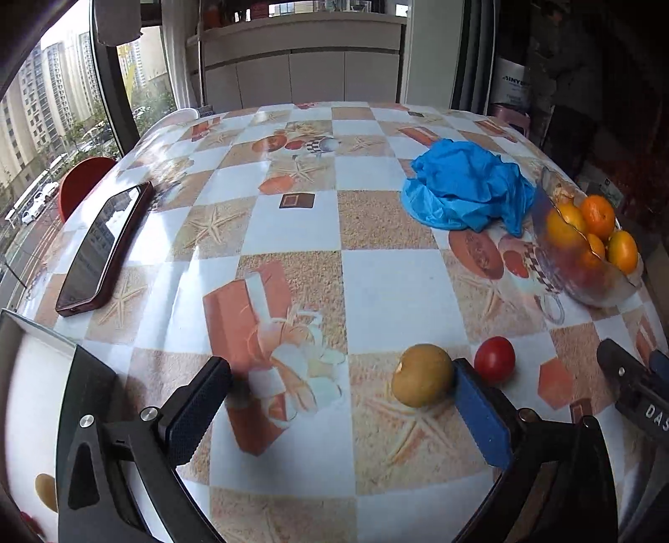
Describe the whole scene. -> A table near a window is covered with a checkered tablecloth printed with starfish and gift-like pictures. On it are a phone, a crumpled blue plastic bag, a clear bowl of orange fruit, a brownish-green round fruit or vegetable and a small red tomato. Tall buildings and a street are visible outside, and black gripper fingers reach in from the bottom of the view.
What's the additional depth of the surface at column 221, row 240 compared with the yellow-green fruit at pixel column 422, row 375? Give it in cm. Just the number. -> 7.1
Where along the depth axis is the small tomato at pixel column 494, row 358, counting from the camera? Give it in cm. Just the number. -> 9.7
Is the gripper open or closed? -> Open
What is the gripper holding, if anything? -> It isn't holding anything.
